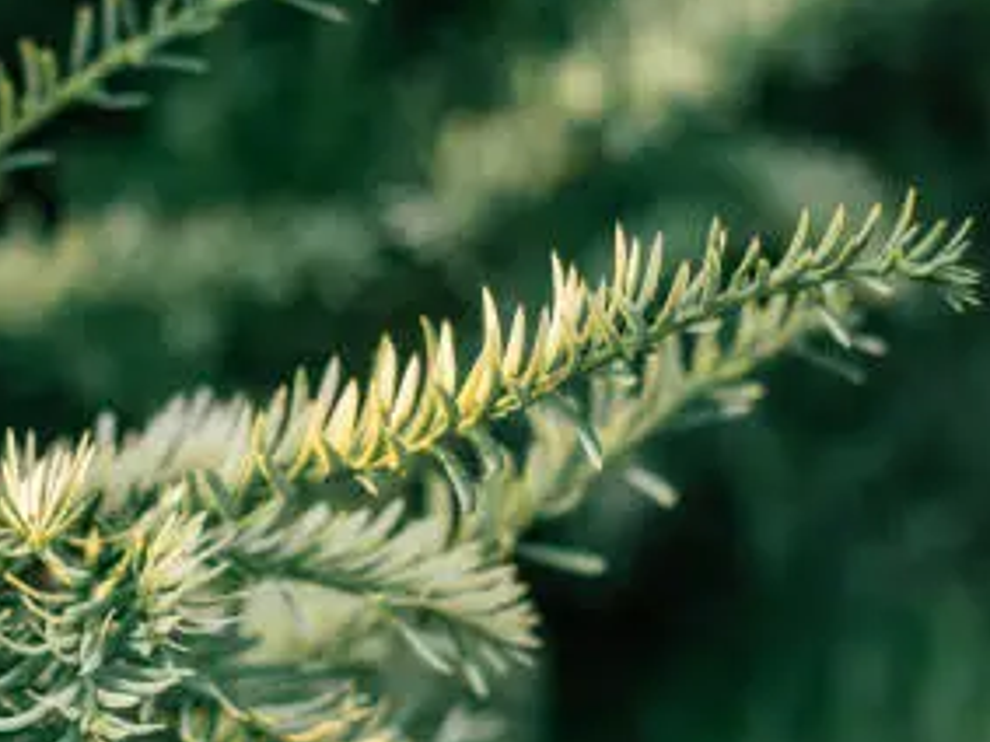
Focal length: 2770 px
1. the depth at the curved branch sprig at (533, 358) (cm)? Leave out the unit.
49.9
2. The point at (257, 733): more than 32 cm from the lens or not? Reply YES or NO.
YES
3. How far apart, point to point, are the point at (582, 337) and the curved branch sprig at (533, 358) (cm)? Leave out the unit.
1.1
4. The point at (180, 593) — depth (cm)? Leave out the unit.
50.4
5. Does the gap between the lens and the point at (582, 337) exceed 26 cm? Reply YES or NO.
YES
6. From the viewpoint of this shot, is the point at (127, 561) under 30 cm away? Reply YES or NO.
NO
